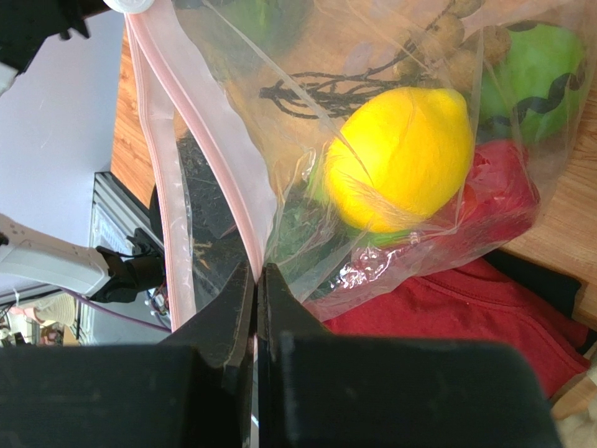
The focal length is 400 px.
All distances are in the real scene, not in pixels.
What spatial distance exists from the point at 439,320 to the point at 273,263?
0.879 ft

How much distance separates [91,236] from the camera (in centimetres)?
94.9

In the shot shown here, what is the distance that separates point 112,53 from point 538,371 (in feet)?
2.692

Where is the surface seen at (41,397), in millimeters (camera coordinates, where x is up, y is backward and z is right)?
(-14, -29, -20)

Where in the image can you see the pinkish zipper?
(208,140)

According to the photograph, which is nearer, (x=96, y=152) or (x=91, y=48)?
(x=91, y=48)

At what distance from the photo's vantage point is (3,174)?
0.729m

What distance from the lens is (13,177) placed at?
2.446 ft

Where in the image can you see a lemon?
[397, 158]

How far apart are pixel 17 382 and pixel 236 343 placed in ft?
0.156

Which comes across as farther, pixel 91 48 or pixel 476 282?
pixel 91 48

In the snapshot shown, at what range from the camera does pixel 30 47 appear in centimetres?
30.1

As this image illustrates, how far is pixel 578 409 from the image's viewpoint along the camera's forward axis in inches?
12.96

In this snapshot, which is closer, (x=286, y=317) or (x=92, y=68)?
(x=286, y=317)

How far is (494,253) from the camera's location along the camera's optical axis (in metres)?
0.357

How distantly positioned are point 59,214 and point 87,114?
0.250m

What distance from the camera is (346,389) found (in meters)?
0.032

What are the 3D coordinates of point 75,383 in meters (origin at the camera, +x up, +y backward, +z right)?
(-0.013, -0.030, -0.018)

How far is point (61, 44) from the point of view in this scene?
675 millimetres
